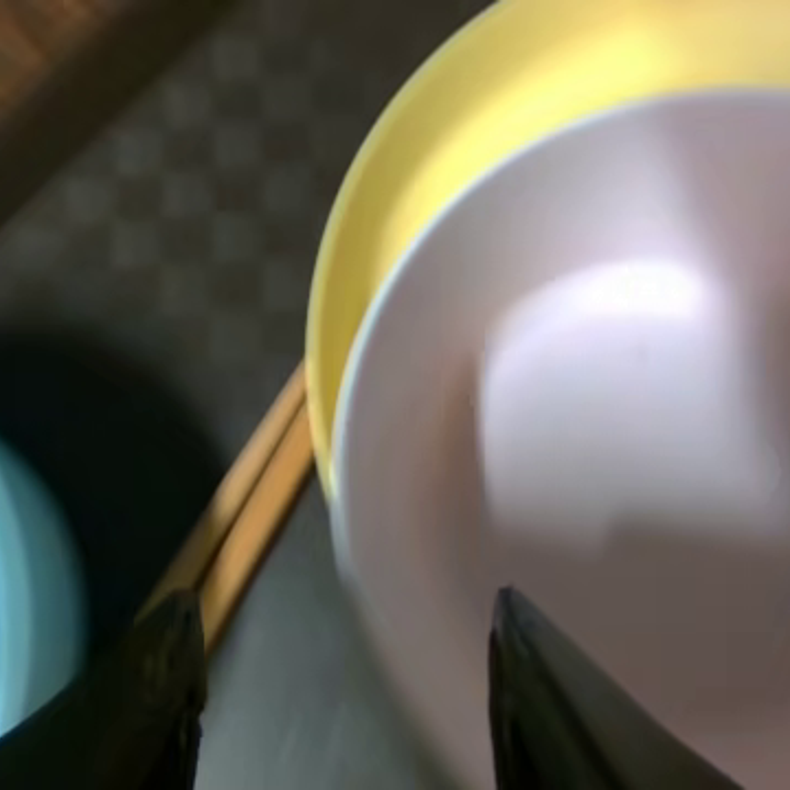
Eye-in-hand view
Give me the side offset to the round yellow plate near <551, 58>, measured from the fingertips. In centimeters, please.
right: 5
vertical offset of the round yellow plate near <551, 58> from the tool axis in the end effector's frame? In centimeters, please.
up: 7
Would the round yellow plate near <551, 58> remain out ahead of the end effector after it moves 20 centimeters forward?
No.
